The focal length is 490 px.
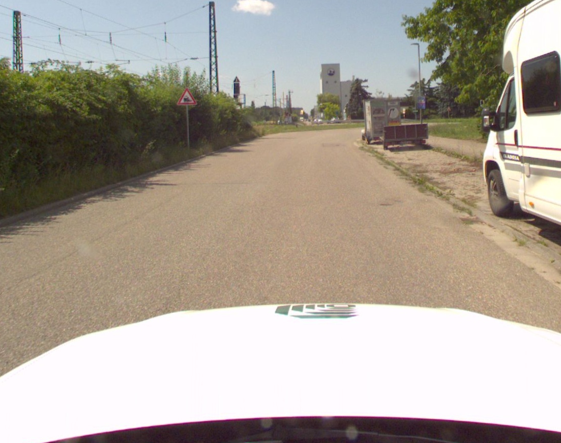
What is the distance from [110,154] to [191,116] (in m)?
10.5

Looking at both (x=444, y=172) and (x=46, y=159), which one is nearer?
(x=46, y=159)

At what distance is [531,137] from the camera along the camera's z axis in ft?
18.9

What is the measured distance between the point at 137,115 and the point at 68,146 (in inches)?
190

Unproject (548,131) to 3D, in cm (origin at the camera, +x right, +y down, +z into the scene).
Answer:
(289, -94, 507)

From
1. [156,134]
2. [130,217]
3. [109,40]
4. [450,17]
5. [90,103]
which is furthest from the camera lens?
[109,40]

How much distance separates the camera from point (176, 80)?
909 inches

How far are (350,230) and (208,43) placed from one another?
3394 centimetres

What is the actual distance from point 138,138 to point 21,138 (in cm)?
610

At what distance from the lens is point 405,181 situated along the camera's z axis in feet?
37.4

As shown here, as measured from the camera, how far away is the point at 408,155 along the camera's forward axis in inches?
706

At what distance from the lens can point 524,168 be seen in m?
5.79

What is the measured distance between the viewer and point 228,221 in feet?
24.5

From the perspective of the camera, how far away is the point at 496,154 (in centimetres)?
702

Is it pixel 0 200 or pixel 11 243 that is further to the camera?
pixel 0 200

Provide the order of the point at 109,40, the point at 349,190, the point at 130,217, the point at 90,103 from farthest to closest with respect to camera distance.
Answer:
the point at 109,40
the point at 90,103
the point at 349,190
the point at 130,217

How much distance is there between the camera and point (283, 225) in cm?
709

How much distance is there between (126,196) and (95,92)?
13.0ft

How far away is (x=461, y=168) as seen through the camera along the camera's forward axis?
1287 cm

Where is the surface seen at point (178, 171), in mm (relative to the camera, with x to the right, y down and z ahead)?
(-2952, -1483, 14633)

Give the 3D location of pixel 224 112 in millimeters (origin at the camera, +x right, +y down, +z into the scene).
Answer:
(-3268, -6400, 28636)

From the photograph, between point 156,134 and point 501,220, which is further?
point 156,134

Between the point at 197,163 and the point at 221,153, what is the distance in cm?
482
